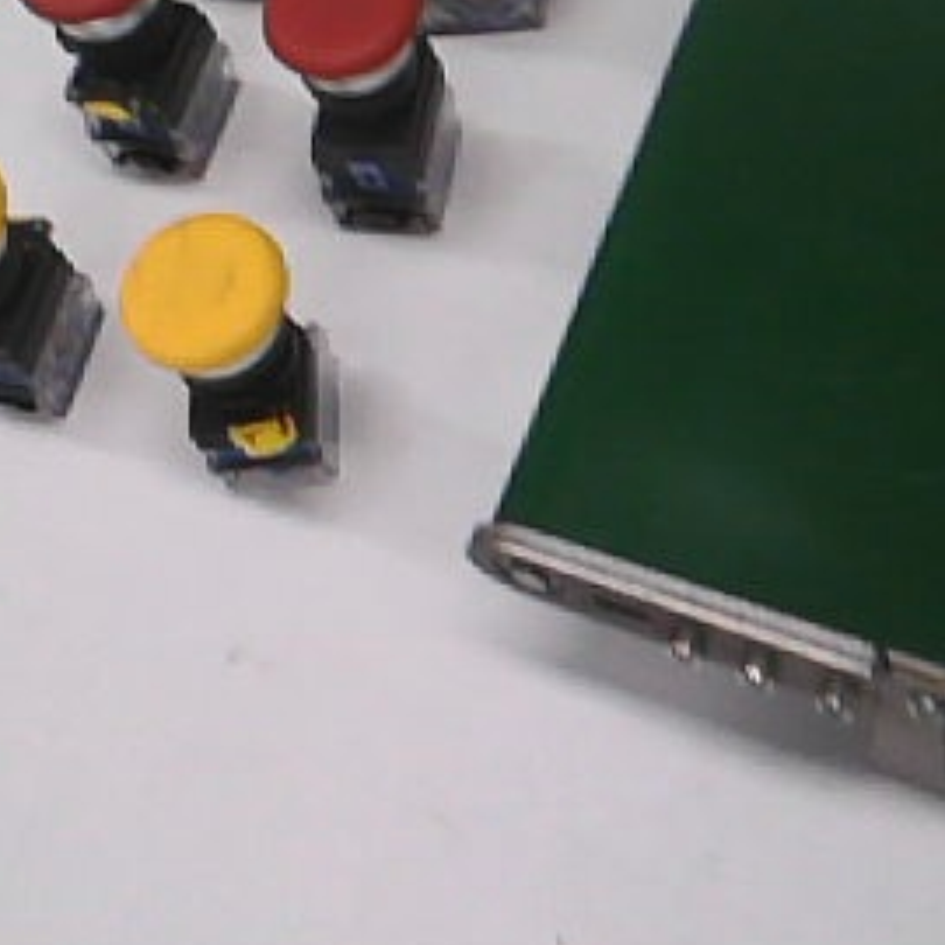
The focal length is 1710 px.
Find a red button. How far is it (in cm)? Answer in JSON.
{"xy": [344, 5], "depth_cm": 39.9}
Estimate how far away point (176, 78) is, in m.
0.453
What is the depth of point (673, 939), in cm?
36.3
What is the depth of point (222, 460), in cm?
40.9
